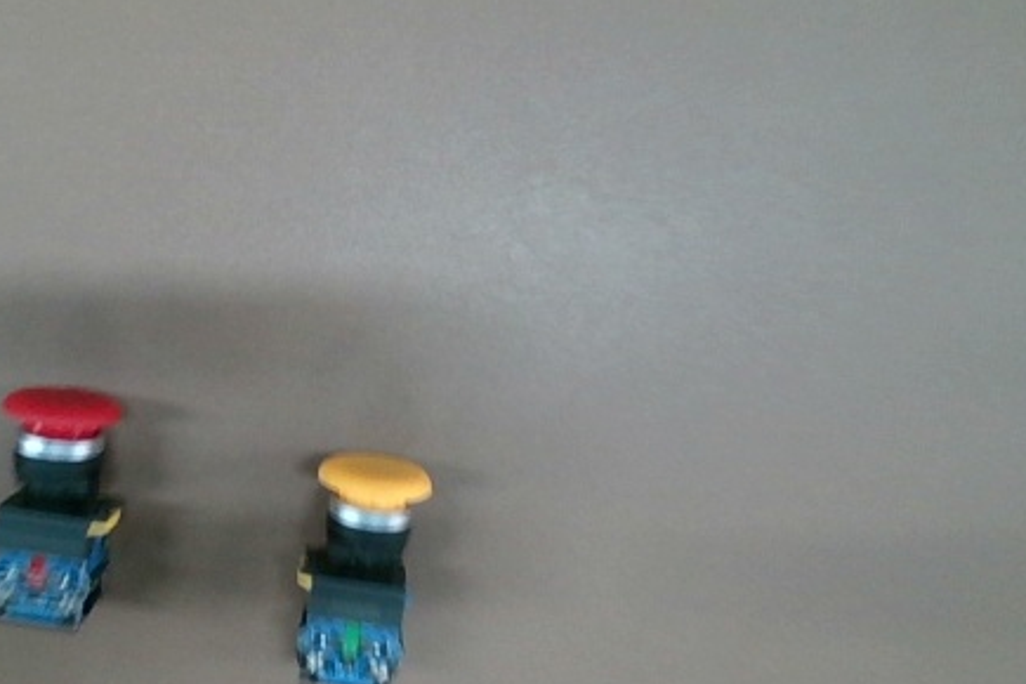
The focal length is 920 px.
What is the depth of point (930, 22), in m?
0.315
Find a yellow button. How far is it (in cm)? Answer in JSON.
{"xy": [376, 482], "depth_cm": 31.1}
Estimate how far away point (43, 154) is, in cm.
31.7
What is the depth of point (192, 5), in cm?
31.0
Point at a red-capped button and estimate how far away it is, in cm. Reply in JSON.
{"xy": [50, 411], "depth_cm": 30.3}
